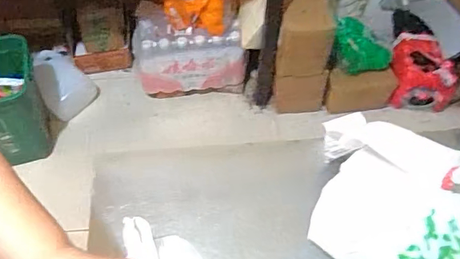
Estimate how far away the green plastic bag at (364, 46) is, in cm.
150.1
